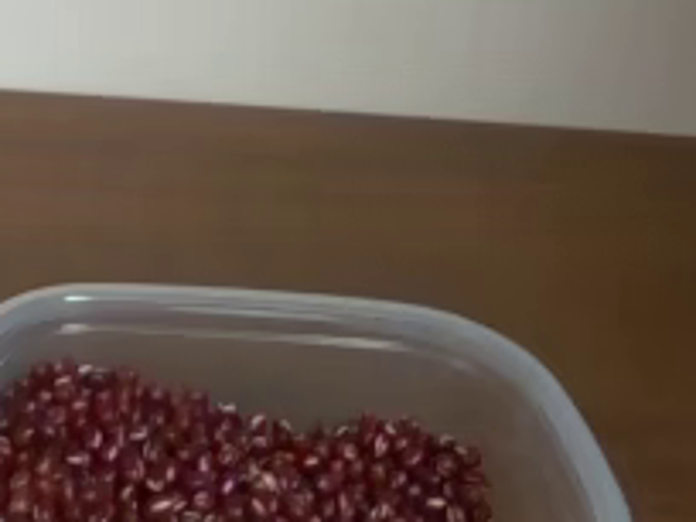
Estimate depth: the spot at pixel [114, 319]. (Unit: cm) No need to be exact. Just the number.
31
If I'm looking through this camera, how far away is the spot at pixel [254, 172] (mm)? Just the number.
564
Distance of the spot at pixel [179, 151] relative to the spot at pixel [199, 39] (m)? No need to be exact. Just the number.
0.08
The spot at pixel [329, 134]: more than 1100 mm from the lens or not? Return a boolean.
false
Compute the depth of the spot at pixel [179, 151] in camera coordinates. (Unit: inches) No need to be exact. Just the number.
22
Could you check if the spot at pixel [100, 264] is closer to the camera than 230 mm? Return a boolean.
false
